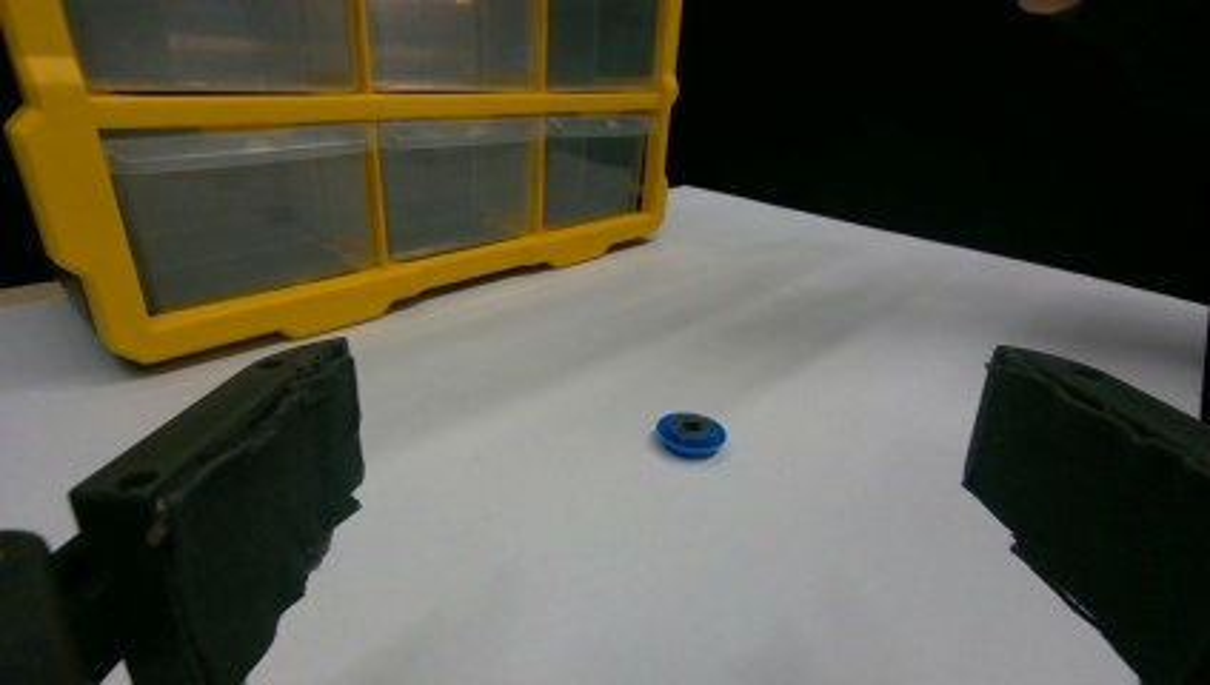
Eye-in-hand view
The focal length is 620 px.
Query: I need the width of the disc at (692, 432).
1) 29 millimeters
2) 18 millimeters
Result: 1
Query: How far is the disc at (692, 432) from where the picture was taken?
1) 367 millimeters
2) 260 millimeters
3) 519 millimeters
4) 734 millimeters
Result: 2
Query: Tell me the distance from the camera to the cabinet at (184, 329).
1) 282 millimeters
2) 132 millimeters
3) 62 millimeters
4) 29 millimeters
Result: 1
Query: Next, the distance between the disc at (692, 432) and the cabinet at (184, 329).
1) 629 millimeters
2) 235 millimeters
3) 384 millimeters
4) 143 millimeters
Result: 2
